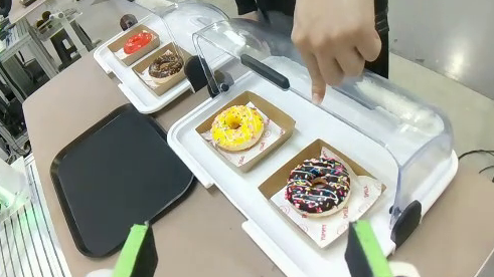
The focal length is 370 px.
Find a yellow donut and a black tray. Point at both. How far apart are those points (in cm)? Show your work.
Yellow donut: pixel (237, 126), depth ≈ 61.5 cm
Black tray: pixel (119, 177), depth ≈ 66.8 cm
Gap in the image plane ≈ 24.3 cm
Depth gap = 66.8 - 61.5 = 5.3 cm
Total distance = √(gap in the image plane² + depth gap²) = √(24.3² + 5.3²) = 24.9 cm
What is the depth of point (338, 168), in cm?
47.5
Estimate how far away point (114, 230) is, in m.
0.58
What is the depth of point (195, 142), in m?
0.64
